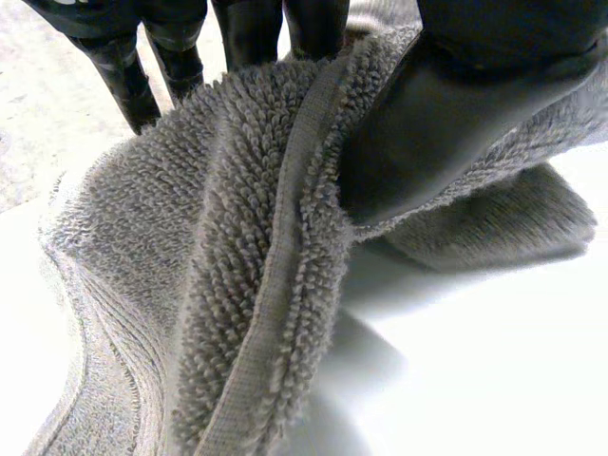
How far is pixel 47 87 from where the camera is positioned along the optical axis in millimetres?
584

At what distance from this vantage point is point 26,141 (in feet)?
1.925

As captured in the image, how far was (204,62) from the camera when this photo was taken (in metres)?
0.708

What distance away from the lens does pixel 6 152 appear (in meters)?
0.577

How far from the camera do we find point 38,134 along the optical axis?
59.3 cm

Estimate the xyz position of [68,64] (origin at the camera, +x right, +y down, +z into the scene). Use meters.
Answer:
(-0.378, -0.268, 0.591)

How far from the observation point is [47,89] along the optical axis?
1.919ft

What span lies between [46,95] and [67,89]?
33 mm

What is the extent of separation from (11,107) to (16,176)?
10.5cm

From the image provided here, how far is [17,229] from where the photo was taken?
1.688 ft

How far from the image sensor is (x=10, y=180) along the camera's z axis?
58.9 centimetres

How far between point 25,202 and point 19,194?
1.5cm

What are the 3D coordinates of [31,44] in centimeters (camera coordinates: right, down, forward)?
(-41.3, -28.3, 56.0)
